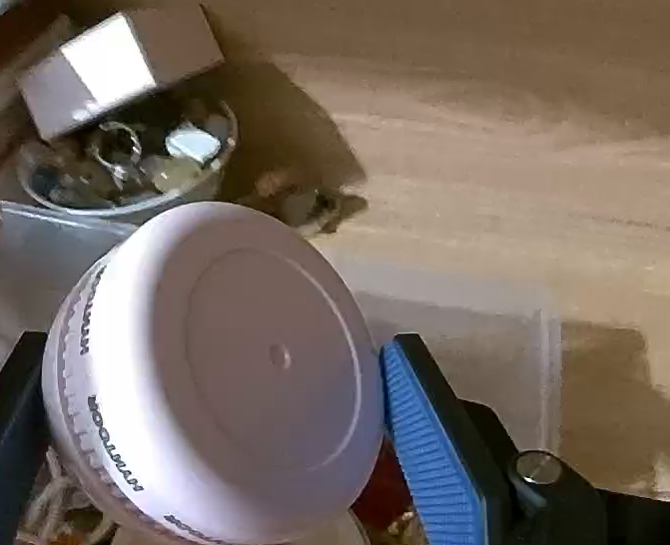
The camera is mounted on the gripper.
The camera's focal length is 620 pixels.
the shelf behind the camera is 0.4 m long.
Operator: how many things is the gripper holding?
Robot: just one
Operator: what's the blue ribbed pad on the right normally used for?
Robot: gripping things
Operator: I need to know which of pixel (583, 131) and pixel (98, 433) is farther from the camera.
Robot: Pixel (583, 131).
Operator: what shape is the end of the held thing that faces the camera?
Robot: it's round, like a circle.
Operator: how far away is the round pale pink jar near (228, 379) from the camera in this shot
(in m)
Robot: About 0.096 m.
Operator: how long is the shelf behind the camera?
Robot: it's 0.4 m long.
